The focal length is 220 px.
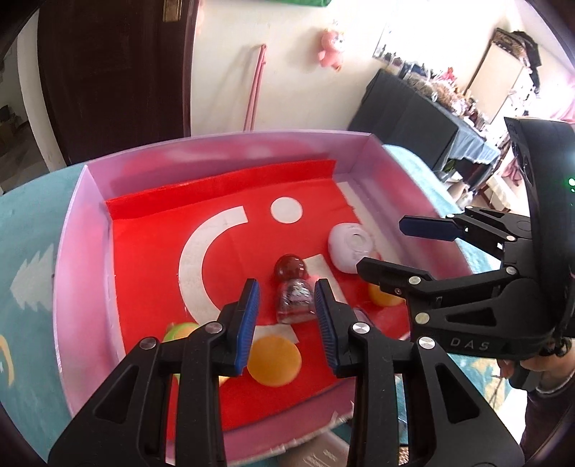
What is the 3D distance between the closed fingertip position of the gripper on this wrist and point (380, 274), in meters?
0.062

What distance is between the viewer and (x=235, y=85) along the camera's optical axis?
940 mm

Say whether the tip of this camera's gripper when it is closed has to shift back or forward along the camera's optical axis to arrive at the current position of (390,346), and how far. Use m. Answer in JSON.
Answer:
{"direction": "back", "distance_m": 0.064}

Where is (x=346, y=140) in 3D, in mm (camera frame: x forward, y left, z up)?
(237, -72, 103)

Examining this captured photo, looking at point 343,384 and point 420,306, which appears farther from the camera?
point 343,384

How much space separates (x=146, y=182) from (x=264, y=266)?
133mm

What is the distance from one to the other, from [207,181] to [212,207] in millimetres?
27

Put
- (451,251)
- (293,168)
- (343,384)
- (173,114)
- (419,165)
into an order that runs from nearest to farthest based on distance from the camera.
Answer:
(343,384)
(451,251)
(293,168)
(419,165)
(173,114)

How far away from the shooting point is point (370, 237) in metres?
0.199

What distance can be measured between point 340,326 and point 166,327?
13.2cm

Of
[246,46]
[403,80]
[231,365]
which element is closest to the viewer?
[231,365]

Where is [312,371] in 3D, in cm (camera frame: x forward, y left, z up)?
(14.4, -2.1, -10.9)

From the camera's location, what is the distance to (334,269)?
200 mm

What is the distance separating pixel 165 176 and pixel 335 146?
18.4 cm

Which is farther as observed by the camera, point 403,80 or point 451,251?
point 403,80

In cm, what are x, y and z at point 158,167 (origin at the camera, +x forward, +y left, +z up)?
(16.7, 11.2, 5.4)

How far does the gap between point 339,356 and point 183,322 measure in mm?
128

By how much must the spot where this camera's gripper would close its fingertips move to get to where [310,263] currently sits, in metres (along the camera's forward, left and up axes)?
(0.070, -0.023, 0.004)

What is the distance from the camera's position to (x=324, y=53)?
855mm

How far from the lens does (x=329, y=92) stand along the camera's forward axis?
1148 millimetres

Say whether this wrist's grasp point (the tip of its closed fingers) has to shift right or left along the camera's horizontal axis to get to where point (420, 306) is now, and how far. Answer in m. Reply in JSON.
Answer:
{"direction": "right", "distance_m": 0.072}

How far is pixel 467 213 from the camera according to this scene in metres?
0.146

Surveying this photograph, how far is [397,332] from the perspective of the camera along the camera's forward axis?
0.568ft

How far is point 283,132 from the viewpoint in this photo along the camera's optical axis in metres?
0.197

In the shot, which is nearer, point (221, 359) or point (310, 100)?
point (221, 359)

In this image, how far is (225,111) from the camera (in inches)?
41.47

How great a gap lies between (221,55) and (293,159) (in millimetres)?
969
